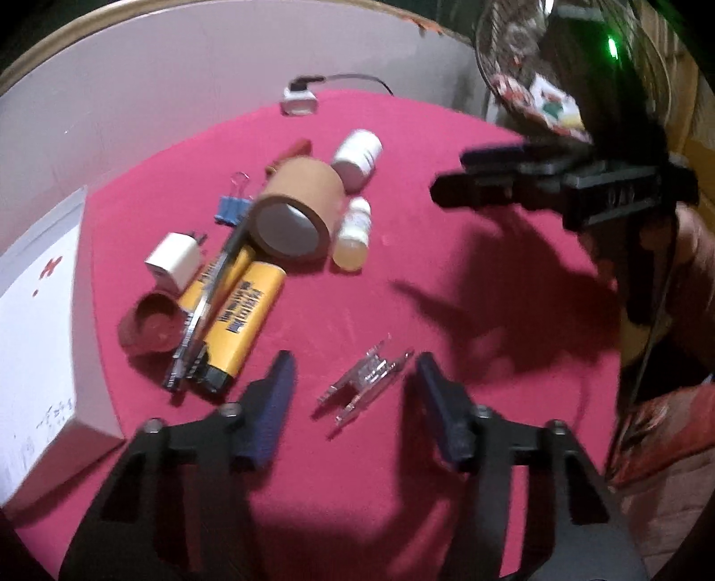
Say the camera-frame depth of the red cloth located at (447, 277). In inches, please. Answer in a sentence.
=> The picture puts the red cloth located at (447, 277) at a depth of 6.7in.
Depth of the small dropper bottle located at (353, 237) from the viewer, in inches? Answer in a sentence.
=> The depth of the small dropper bottle located at (353, 237) is 6.3in.
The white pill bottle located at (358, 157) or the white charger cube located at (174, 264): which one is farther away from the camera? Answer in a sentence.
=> Of the white pill bottle located at (358, 157) and the white charger cube located at (174, 264), the camera is farther from the white pill bottle.
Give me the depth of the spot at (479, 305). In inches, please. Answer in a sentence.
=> The spot at (479, 305) is at a depth of 6.2in.
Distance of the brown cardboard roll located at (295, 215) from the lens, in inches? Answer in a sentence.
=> In this image, the depth of the brown cardboard roll located at (295, 215) is roughly 5.6in.
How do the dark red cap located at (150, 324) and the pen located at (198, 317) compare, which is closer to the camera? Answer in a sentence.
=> Comparing the dark red cap located at (150, 324) and the pen located at (198, 317), the smaller distance from the camera belongs to the dark red cap.
